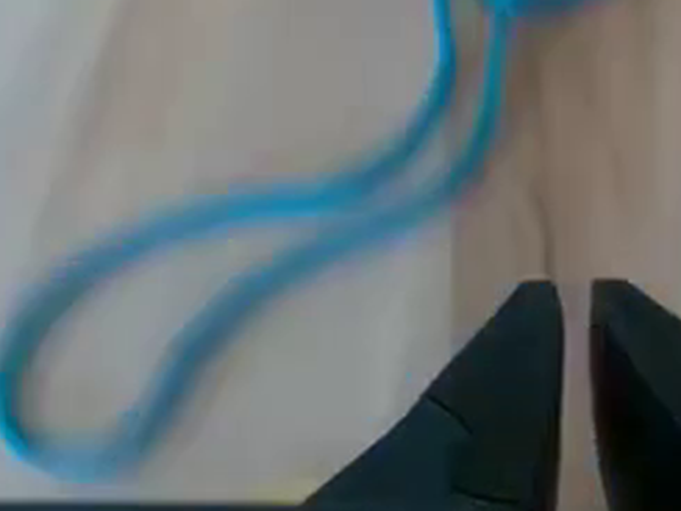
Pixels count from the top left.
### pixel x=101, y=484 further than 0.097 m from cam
yes

